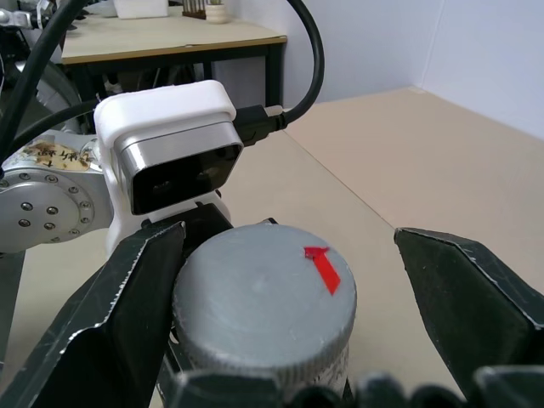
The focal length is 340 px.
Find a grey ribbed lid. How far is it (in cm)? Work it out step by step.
Pixel: (264, 297)
Edge pixels: (177, 279), (352, 329)
Span in the image = sqrt((352 - 177)**2 + (329 - 279)**2) = 182 px
Physical span ~ 4.4 cm
Distance from the camera = focal length * physical span / span in the image = 340 * 4.4 / 182 = 8.2 cm
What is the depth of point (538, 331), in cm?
5.5
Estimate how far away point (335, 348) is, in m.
0.075
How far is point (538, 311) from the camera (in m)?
0.057
